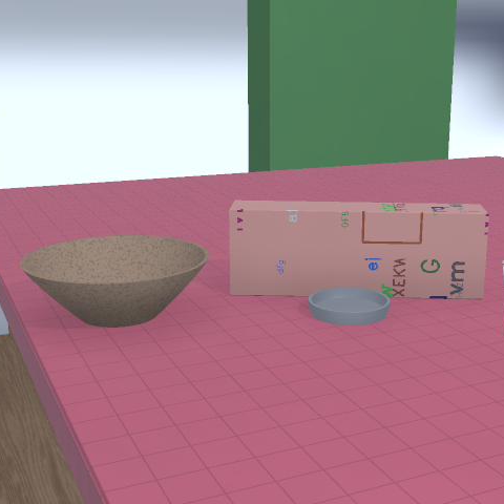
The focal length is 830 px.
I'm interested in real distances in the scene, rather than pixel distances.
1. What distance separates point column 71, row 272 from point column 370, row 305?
22.1 cm
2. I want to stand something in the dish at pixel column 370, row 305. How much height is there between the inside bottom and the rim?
0.8 cm
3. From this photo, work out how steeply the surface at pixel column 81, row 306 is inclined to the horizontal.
48 degrees
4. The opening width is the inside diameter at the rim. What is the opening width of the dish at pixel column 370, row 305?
5.5 cm
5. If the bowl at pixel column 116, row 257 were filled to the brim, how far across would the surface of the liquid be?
12.3 cm
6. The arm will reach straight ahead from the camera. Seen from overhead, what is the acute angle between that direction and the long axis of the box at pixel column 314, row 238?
85 degrees
